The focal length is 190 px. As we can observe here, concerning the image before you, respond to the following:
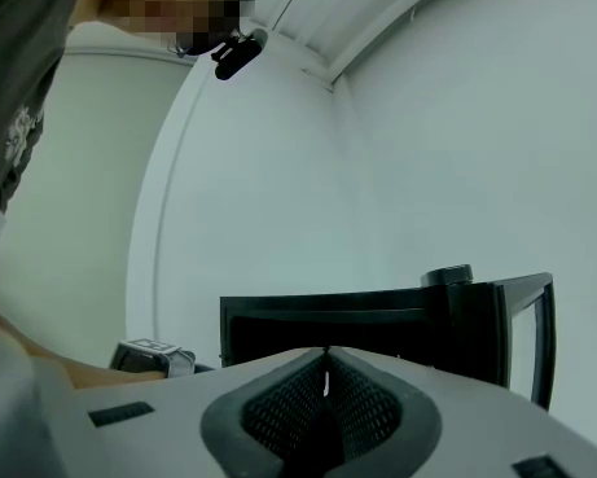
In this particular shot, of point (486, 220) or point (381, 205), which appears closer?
point (486, 220)

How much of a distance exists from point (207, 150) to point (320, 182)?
609 mm

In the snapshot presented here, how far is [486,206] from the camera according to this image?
54.9cm

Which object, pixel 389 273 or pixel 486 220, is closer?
pixel 486 220

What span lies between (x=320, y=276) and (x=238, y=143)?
0.784 m

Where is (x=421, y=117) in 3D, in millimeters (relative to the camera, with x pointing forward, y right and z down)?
(817, 613, -652)

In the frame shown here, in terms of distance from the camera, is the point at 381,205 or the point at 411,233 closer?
the point at 411,233

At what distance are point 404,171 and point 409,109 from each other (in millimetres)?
383

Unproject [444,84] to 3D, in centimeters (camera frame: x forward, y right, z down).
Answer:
(69.2, 70.0, -80.9)

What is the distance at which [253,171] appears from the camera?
945mm

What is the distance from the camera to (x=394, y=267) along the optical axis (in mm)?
886

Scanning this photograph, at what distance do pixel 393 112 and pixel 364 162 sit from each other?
0.357 m

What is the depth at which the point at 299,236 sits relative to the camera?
95.4cm

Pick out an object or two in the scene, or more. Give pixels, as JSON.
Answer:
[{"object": "fridge", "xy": [332, 311]}]

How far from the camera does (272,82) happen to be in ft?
3.917

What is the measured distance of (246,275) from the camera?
2.609 ft

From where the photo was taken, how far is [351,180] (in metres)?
1.166

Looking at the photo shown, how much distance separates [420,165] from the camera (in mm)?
818
